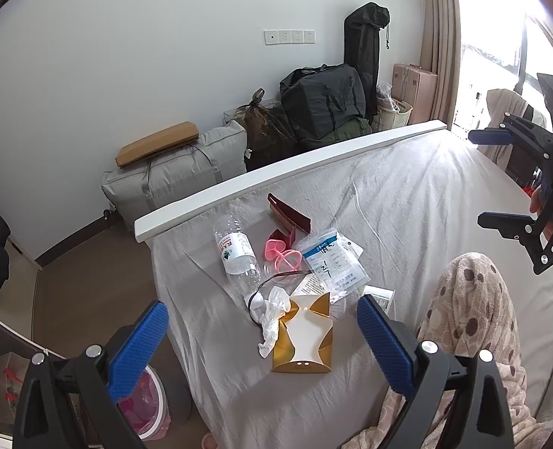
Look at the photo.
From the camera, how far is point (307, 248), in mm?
Approx. 493 mm.
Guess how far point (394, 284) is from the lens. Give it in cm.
Approx. 42.5 cm.
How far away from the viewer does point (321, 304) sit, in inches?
Approx. 15.1 in.
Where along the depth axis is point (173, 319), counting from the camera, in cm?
Approx. 39.5 cm.
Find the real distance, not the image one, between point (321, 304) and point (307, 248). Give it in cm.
Approx. 14.1 cm.
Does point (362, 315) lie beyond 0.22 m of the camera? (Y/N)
N.
